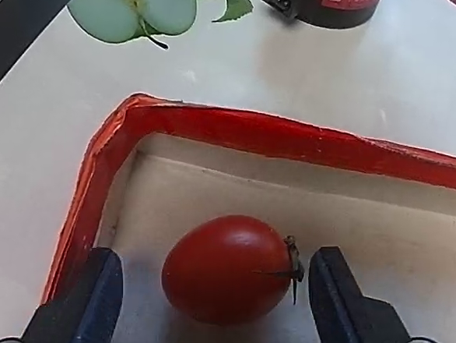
> Would the part of the red-rimmed tray at 317,143 survive a crop that discards the left half of the image?
yes
> Nudging the red-rimmed tray at 317,143 so it sits further from the image's vertical centre line means moving it which way, left or right?
right
